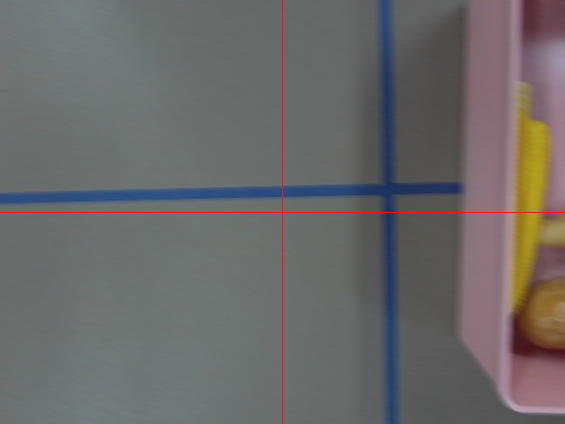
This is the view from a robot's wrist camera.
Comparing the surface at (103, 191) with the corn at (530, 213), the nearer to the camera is the corn at (530, 213).
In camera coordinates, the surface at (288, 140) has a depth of 14.3 in.
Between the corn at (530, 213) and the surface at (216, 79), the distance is 11.0 in.
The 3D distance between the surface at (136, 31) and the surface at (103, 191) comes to 5.8 in.
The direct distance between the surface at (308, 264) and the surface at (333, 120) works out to 5.1 in.
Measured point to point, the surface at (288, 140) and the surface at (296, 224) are 3.0 in apart.
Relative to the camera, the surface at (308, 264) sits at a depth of 14.4 in.
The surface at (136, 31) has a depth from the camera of 14.5 in.
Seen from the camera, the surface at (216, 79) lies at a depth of 14.4 in.
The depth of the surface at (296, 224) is 14.4 in.
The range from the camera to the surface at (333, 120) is 14.2 in.
